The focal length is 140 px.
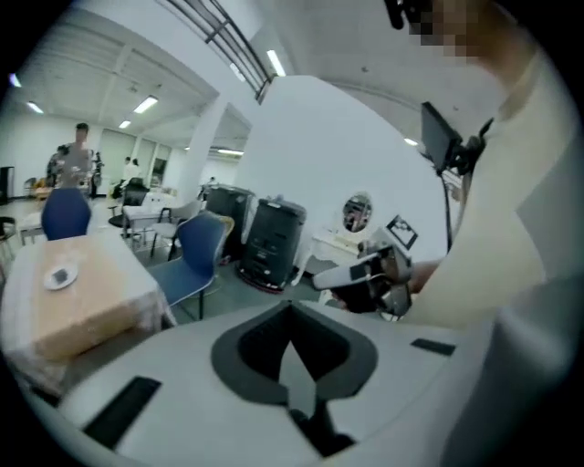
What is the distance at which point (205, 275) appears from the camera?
81.3 centimetres

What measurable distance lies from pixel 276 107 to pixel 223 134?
238.1 cm

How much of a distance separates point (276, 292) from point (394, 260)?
5.036ft

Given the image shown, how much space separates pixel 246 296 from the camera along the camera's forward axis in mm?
1358

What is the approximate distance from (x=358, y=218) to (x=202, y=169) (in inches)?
94.35

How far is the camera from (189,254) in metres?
0.868

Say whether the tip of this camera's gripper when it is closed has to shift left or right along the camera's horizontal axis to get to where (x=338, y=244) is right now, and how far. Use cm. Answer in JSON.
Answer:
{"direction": "right", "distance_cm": 64.0}

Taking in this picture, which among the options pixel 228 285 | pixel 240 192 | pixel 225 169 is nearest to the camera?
pixel 228 285

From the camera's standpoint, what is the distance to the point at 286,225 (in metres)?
1.444

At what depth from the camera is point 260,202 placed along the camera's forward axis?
1500 mm

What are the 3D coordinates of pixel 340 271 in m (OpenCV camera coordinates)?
(0.072, 0.053, 0.181)

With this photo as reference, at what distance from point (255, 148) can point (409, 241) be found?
2692 mm

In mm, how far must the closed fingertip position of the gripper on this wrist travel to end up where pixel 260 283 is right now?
1559

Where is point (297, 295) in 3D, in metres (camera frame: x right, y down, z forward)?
(0.113, 0.791, 1.635)

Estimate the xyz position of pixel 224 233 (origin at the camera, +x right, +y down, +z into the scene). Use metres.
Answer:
(-0.401, 0.005, 0.817)

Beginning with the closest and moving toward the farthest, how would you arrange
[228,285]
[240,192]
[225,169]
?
[228,285], [240,192], [225,169]

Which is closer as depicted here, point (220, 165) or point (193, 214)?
point (193, 214)

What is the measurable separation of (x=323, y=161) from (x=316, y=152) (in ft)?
0.637

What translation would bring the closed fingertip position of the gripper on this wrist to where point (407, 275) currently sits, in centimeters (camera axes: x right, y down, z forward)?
(16.1, 0.8, 4.6)

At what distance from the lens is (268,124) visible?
2.105 meters

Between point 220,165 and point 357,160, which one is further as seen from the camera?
point 220,165

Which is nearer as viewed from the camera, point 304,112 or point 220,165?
point 304,112

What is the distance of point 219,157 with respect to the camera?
495.5cm

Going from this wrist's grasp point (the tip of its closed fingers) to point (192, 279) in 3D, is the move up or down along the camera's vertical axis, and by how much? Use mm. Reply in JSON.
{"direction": "down", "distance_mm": 248}

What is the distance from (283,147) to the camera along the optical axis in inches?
81.66

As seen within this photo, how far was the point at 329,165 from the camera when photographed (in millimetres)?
1900

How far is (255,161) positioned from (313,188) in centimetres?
116.7
